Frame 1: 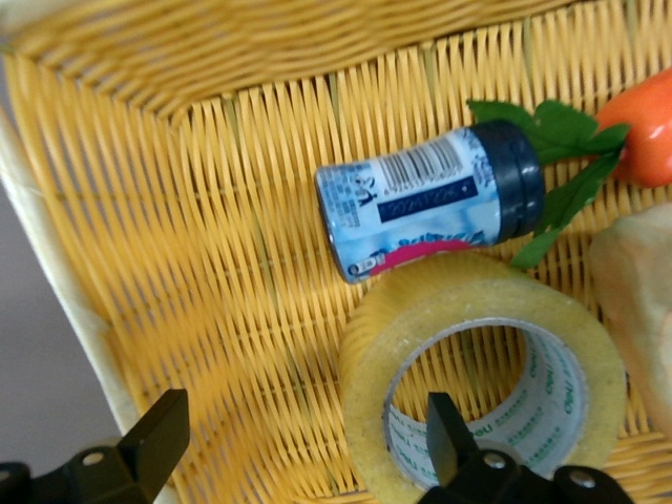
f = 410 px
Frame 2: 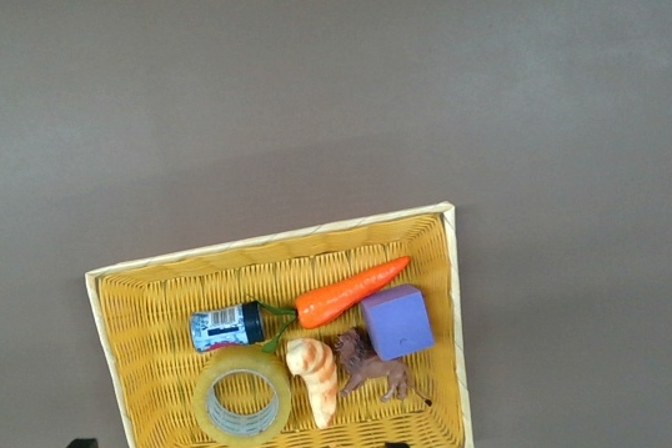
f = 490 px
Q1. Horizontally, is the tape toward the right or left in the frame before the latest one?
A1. Right

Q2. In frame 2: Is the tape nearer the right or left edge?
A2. Left

